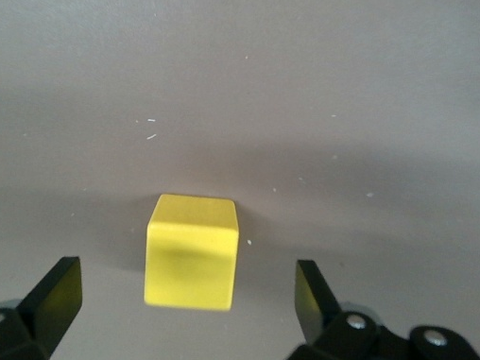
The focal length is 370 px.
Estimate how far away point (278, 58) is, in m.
0.224
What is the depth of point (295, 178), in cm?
23.8
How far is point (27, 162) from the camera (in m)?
0.240
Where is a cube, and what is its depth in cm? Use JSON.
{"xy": [193, 231], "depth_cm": 19.8}
